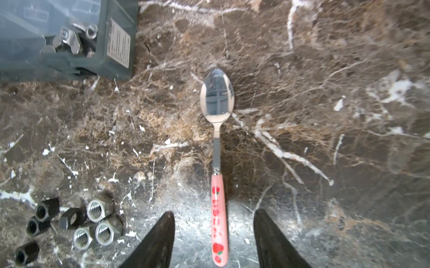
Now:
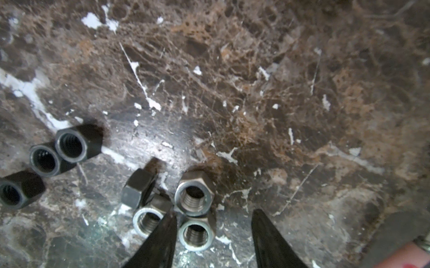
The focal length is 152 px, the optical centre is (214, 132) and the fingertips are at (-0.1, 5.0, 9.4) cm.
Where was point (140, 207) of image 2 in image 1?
[73, 228]
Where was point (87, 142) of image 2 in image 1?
[47, 206]
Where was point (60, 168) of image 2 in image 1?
[39, 228]
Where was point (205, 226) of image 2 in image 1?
[108, 226]
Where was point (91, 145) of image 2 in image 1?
[50, 208]
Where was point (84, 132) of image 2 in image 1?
[47, 202]
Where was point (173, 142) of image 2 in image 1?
[88, 186]
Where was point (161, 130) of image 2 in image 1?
[81, 183]
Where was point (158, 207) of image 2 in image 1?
[84, 226]
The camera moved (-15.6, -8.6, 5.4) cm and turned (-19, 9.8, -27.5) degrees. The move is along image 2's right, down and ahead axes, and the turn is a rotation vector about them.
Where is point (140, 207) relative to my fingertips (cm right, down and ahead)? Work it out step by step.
Same point in image 1: (73, 228)
Lens distortion: small
With the camera's turn undone = (73, 228) rotated by (19, -9.8, 27.5) degrees = (8, 95)
Disparity in x = 8 − 140 = -132 px
Pixels from centre = 8 − 214 = -206 px
Depth = (focal length × move right − pixels from centre × move ahead) ÷ disparity = (152 × (-15.6) − (-206) × 5.4) ÷ (-132) = (-2371.2 − (-1112.4)) ÷ (-132) = -1258.8 ÷ (-132) = 9.5 cm
Right of the camera ≈ -4.7 cm
Down from the camera ≈ 4.4 cm
From the fingertips = (right, down, depth) − fingertips = (-4.7, 4.4, 9.5) − (-0.1, 5.0, 9.4) = (-4.6, -0.6, 0.1) cm
Is that point where the fingertips would close? maybe
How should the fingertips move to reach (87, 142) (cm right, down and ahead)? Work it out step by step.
Same point in image 1: (47, 206)
Lens distortion: small
With the camera's turn undone = (47, 206) rotated by (19, -9.8, 27.5) degrees = (-28, 54)
Disparity in x = -28 − 87 = -115 px
Pixels from centre = -28 − 214 = -242 px
Depth = (focal length × move right − pixels from centre × move ahead) ÷ disparity = (152 × (-15.6) − (-242) × 5.4) ÷ (-115) = (-2371.2 − (-1306.8)) ÷ (-115) = -1064.4 ÷ (-115) = 9.3 cm
Right of the camera = (x − centre x) × depth ÷ focal length = (87 − 214) × 9.3 ÷ 152 = -7.8 cm
Down from the camera = (y − centre y) × depth ÷ focal length = (142 − 132) × 9.3 ÷ 152 = 0.6 cm
From the fingertips = (right, down, depth) − fingertips = (-7.8, 0.6, 9.3) − (-0.1, 5.0, 9.4) = (-7.7, -4.4, -0.1) cm
Is that point where the fingertips would close? no
